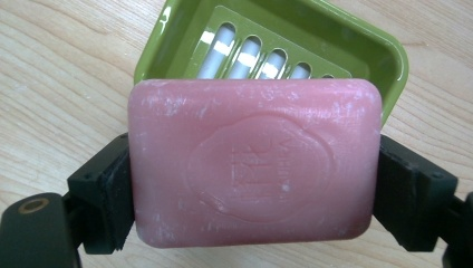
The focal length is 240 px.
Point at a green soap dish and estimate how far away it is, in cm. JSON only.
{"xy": [282, 39], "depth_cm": 15.0}
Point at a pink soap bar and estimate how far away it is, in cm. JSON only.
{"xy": [254, 150], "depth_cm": 6.6}
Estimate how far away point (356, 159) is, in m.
0.069
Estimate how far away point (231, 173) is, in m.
0.067
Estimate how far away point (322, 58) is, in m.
0.151
